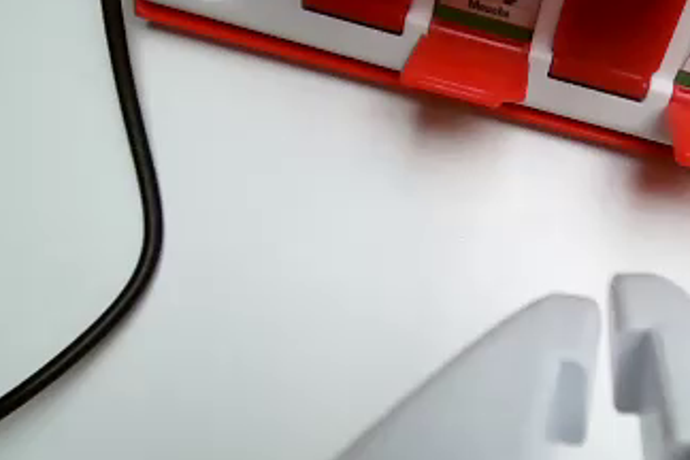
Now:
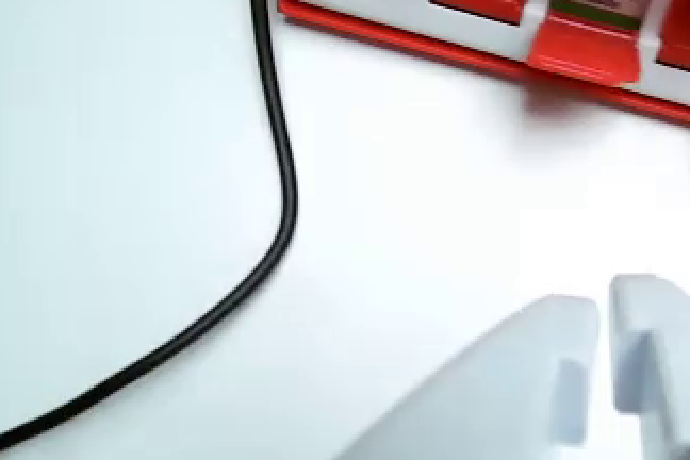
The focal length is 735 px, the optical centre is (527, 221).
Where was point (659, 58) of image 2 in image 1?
[551, 72]
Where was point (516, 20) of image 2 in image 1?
[398, 29]
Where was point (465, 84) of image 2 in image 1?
[347, 94]
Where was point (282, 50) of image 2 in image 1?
[140, 55]
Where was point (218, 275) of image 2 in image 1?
[66, 305]
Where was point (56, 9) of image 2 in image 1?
out of view
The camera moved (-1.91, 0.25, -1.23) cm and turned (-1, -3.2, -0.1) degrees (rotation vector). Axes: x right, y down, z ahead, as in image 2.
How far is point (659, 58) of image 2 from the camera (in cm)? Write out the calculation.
In image 1: (551, 72)
Lens distortion: small
Corrected for the turn = (551, 72) rotated by (1, 3.2, 0.1) degrees = (593, 58)
Disparity in x = 593 - 659 = -66 px
Pixels from centre = 593 - 527 = 66 px
Depth = (focal length * move right - pixels from centre * move ahead) / disparity = (735 * (-1.91) - 66 * (-1.23)) / (-66) = (-1403.85 - (-81.18)) / (-66) = -1322.67 / (-66) = 20.0 cm
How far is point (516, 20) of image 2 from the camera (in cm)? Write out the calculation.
In image 1: (398, 29)
Lens distortion: small
Corrected for the turn = (398, 29) rotated by (1, 3.2, 0.1) degrees = (440, 17)
Disparity in x = 440 - 516 = -76 px
Pixels from centre = 440 - 527 = -87 px
Depth = (focal length * move right - pixels from centre * move ahead) / disparity = (735 * (-1.91) - (-87) * (-1.23)) / (-76) = (-1403.85 - 107.01) / (-76) = -1510.86 / (-76) = 19.9 cm
